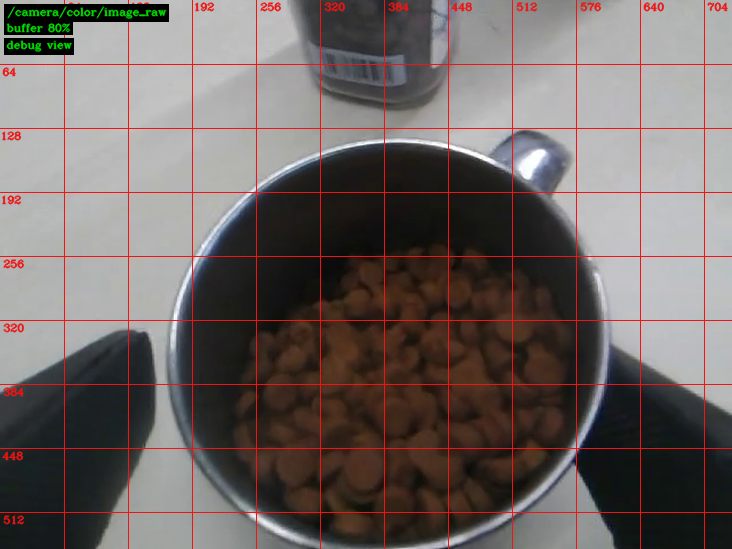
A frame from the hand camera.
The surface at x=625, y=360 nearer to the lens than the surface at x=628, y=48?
Yes

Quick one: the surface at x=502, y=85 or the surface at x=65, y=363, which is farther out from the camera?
The surface at x=502, y=85

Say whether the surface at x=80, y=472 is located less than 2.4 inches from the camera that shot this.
No

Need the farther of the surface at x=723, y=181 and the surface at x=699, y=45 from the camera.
The surface at x=699, y=45

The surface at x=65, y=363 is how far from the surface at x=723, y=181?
8.1 inches

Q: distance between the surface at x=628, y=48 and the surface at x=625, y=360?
6.7 inches

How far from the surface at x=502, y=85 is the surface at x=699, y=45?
3.2 inches

